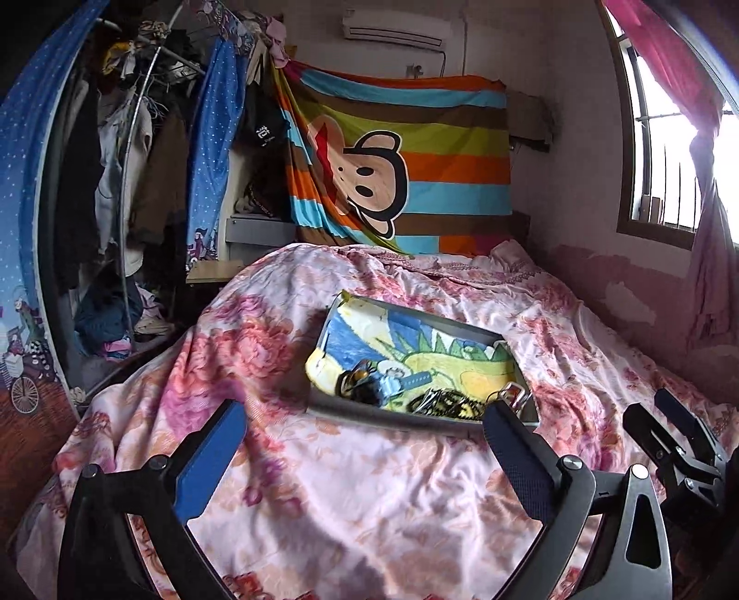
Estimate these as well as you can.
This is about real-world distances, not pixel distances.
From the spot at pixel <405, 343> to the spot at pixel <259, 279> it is 37.6 centimetres.
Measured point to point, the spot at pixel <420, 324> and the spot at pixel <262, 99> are 136.3 centimetres apart.
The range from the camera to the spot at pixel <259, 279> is 64.0 centimetres.
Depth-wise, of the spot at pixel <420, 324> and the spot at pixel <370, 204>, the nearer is the spot at pixel <420, 324>.
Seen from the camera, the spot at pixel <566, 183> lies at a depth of 135.3 centimetres.
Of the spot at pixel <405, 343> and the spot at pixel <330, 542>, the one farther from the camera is the spot at pixel <405, 343>.
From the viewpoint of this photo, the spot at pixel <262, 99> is 102.8 centimetres away.
